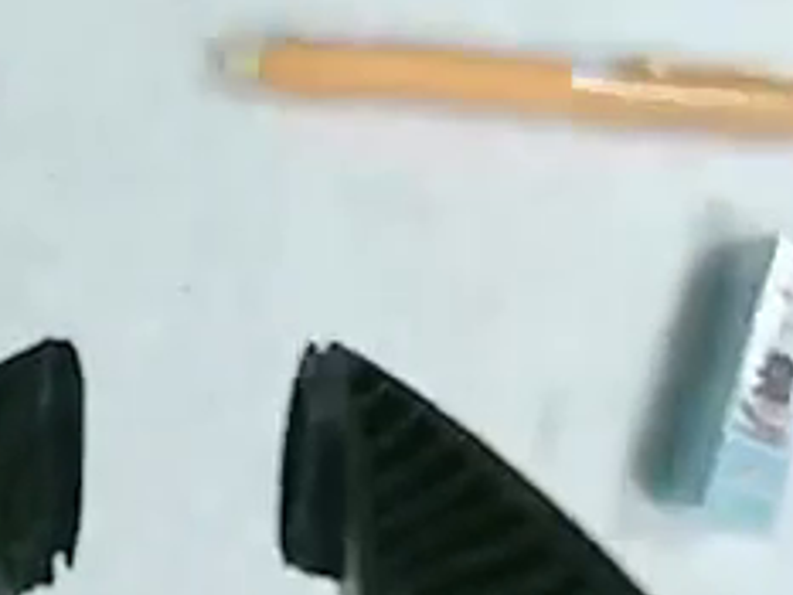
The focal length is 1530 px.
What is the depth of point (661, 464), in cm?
33.0
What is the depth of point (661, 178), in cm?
34.3
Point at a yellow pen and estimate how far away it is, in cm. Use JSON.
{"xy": [546, 83], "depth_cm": 33.5}
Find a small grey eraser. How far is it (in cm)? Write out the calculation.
Position in the image: (733, 382)
Opposite edges: (699, 522), (757, 232)
Size in the image = √((757 - 699)² + (522 - 232)²) = 296 px
True size ≈ 6.6 cm
Distance = focal length × true size / size in the image = 1530 × 6.6 / 296 = 34.1 cm
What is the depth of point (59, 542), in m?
0.134
